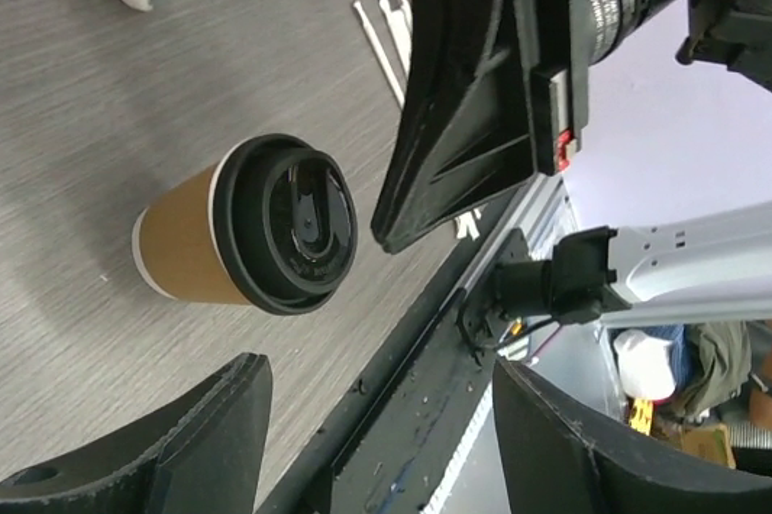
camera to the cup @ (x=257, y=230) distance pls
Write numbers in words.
Two hundred forty-eight millimetres.
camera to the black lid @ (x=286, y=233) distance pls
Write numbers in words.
Two hundred sixty-one millimetres.
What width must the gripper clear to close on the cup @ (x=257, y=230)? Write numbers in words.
One hundred eight millimetres.
